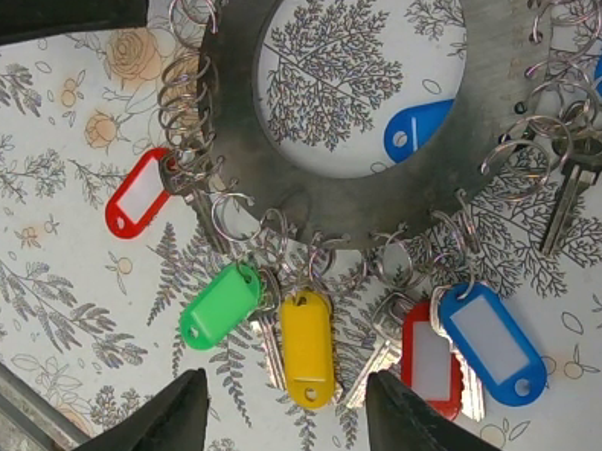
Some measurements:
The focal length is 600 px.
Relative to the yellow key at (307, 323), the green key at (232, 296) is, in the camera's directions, 32 millimetres left, 11 millimetres up and 15 millimetres forward.
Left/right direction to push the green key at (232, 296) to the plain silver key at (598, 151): right.
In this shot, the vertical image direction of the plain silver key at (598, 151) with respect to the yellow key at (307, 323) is up.
